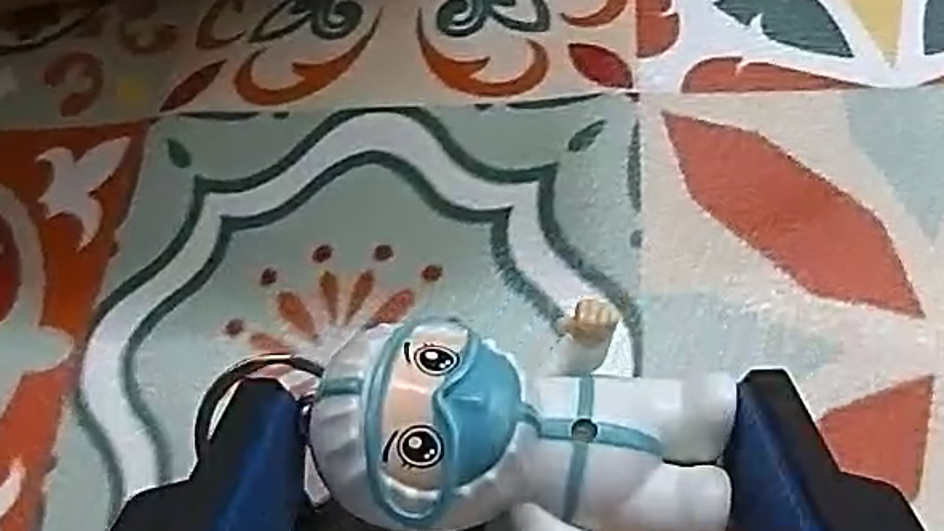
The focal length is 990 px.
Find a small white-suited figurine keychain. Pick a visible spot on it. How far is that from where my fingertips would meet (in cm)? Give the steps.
Where the fingertips would meet: at (516, 415), depth ≈ 12.9 cm
Small white-suited figurine keychain: at (427, 431), depth ≈ 10.7 cm
Forward = object depth - fingertip depth = 10.7 - 12.9 = -2.2 cm
Right of the fingertips ≈ -1.0 cm
Down from the fingertips ≈ -0.5 cm
Straight-line distance = √(forward² + right² + down²) = √((-2.2)² + (-1.0)² + (-0.5)²) = 2.5 cm
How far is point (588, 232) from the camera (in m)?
0.152
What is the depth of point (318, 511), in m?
0.129
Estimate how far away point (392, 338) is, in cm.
11.5
